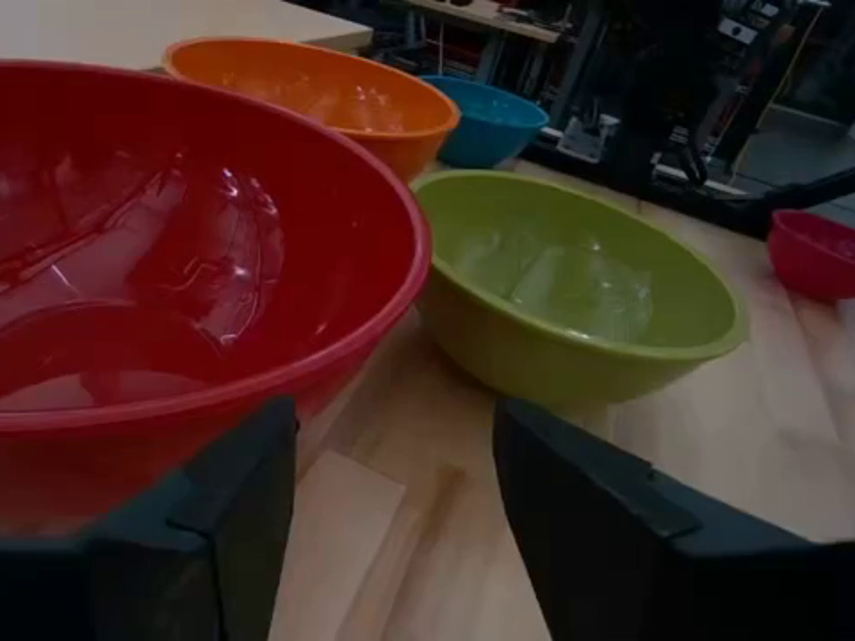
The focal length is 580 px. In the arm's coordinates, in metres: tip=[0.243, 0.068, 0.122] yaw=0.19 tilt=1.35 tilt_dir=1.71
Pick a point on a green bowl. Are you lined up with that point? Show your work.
Green bowl: pixel (578, 310)
Where the gripper would land, going straight down: below the image
Offset right in the image: about 0.152 m
Offset up in the image: about 0.228 m
Image right, in the arm's axes = (cos(yaw), sin(yaw)) = (cos(0.19), sin(0.19)) = (0.982, 0.189)
Image up, in the arm's axes = (-sin(yaw), cos(yaw)) = (-0.189, 0.982)
Move = offset right * image right + offset up * image up = 0.152 * (0.982, 0.189) + 0.228 * (-0.189, 0.982) = (0.106, 0.253) m
Goal = tip + move = (0.243, 0.068) + (0.106, 0.253) = (0.349, 0.321) m
Length of the move = sqrt(0.106^2 + 0.253^2) = 0.274 m
Lined up (within 0.02 m)? 0.274 >= 0.02, so no
